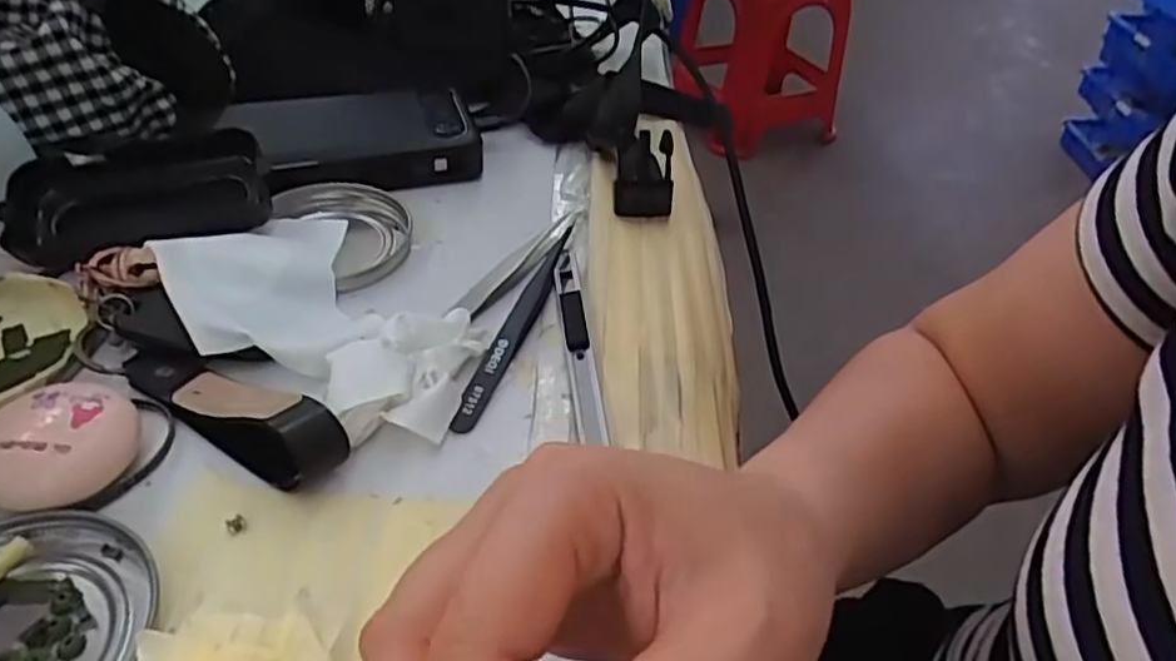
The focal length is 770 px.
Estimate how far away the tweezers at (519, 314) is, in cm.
33.3
